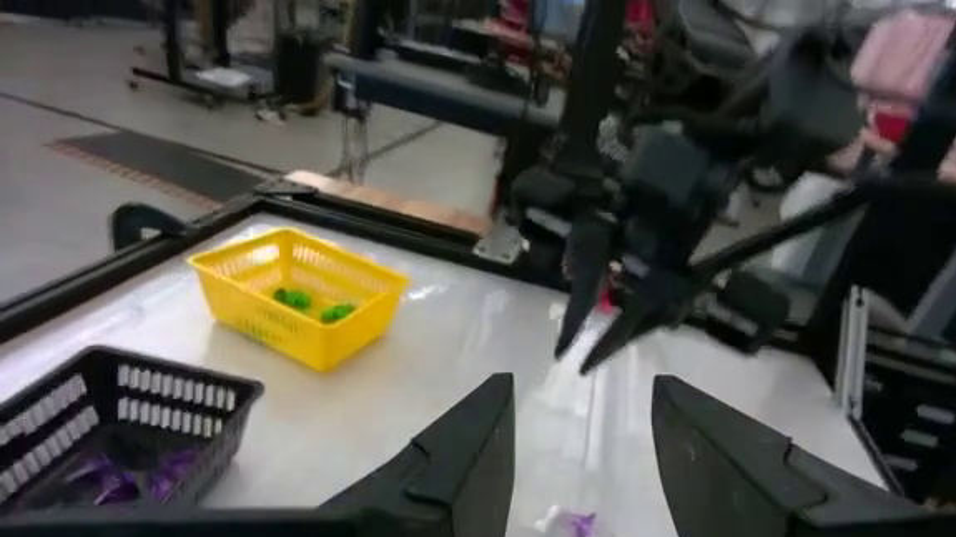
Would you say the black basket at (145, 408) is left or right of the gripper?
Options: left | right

left

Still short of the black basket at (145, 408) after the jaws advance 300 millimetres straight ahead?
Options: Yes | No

No

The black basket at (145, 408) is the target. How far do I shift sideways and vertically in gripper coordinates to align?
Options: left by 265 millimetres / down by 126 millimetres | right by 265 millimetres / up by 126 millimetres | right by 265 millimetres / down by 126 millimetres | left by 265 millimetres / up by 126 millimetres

left by 265 millimetres / down by 126 millimetres

